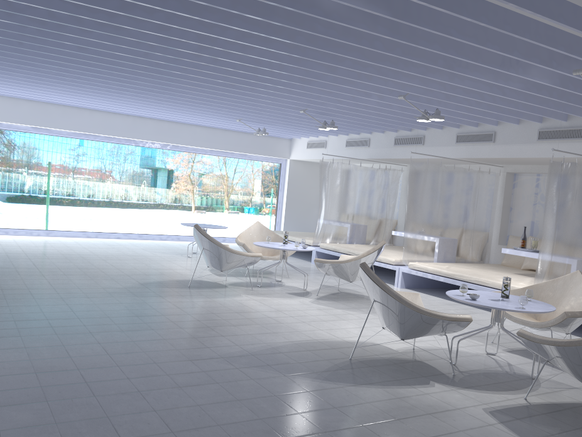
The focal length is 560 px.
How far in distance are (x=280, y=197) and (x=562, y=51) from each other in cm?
912

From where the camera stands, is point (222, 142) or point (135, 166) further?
point (135, 166)

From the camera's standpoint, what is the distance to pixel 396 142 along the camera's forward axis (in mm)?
9801

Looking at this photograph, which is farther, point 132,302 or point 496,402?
point 132,302

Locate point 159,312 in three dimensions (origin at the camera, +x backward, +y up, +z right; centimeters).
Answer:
(-520, -88, -124)

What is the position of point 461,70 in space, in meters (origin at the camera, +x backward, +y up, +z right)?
(-5.11, 1.35, 1.55)

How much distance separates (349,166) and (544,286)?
17.4 ft

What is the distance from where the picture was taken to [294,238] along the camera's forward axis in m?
10.6

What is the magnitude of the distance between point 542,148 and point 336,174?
144 inches

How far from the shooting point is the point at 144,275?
718 centimetres

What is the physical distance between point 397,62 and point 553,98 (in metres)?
1.89

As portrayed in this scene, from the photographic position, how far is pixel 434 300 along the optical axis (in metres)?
7.31

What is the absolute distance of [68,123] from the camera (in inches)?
404

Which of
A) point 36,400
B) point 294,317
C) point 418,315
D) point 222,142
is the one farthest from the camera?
point 222,142

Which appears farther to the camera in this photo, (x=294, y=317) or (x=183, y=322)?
(x=294, y=317)

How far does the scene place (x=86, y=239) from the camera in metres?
10.5

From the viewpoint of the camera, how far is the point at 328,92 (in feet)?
22.6

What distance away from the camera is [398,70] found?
5.19 m

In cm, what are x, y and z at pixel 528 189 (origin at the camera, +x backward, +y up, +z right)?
(-892, 46, 378)

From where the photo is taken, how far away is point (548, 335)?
19.2 feet

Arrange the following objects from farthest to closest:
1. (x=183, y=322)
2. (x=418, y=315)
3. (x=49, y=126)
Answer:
(x=49, y=126) → (x=183, y=322) → (x=418, y=315)

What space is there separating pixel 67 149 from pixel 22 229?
248 centimetres

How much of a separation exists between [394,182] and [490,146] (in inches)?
114
